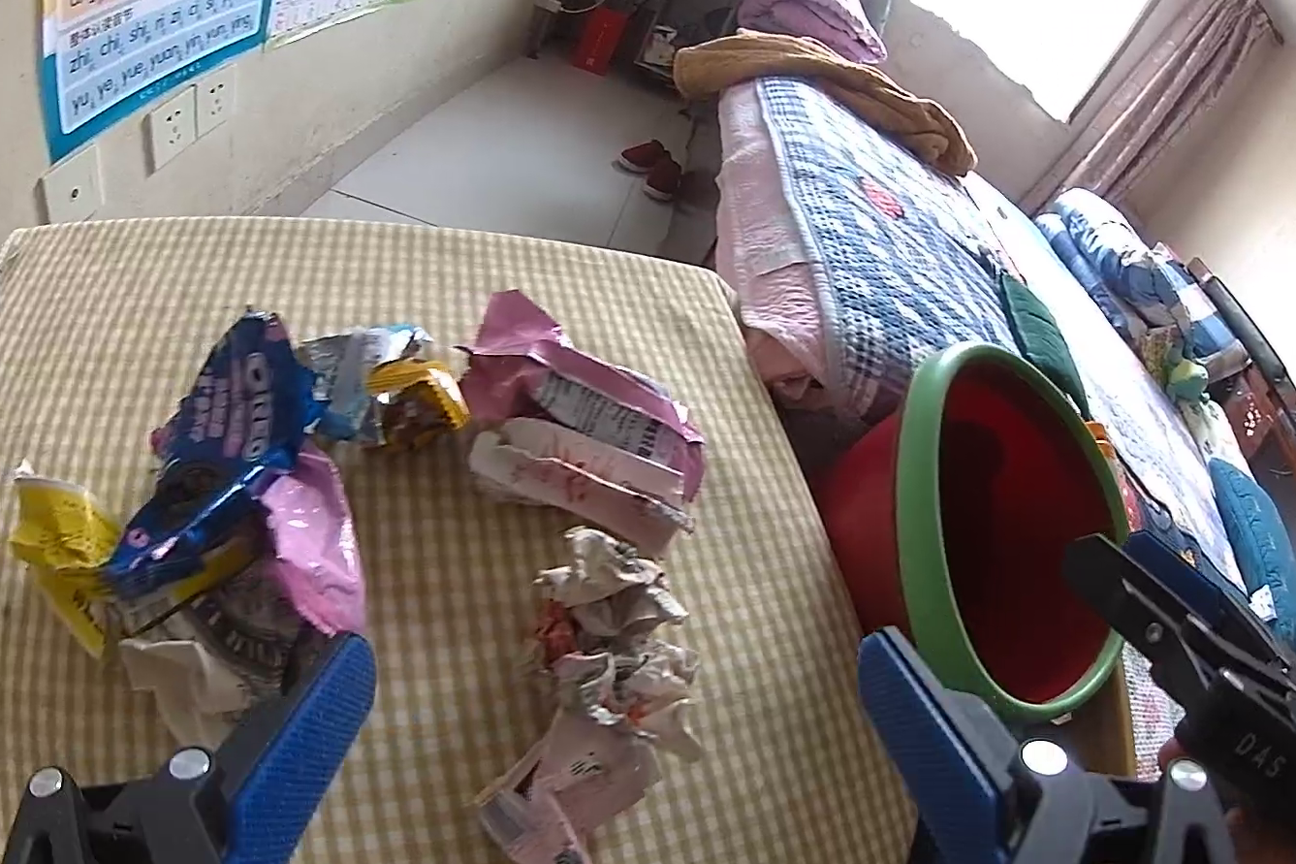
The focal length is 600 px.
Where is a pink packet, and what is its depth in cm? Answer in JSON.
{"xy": [523, 368], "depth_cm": 25.5}
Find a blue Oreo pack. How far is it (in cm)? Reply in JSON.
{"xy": [237, 430], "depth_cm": 19.0}
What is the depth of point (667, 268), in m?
0.45
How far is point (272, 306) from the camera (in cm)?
29.2
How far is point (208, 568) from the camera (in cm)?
18.0
